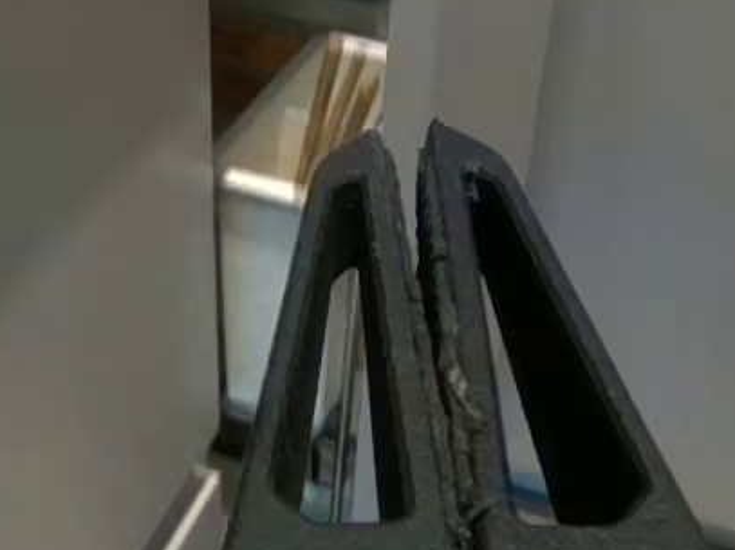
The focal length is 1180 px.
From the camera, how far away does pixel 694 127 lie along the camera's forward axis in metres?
0.816

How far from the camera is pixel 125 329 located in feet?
1.567

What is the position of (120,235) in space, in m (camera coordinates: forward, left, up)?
(0.450, 0.097, 0.016)

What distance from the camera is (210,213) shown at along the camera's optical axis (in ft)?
1.762

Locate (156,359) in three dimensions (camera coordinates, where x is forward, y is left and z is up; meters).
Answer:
(0.518, 0.095, -0.037)

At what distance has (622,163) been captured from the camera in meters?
0.848

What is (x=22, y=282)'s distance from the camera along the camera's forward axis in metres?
0.384

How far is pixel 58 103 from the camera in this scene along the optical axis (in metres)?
0.376

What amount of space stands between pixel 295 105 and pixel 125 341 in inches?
8.67

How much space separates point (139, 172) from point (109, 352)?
7.5 centimetres

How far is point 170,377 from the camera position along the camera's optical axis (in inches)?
21.51

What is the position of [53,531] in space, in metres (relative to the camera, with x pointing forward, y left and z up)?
(0.467, 0.126, -0.102)

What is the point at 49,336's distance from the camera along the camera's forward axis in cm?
41.5

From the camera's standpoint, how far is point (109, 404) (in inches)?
18.99

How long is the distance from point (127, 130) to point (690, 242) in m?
0.548
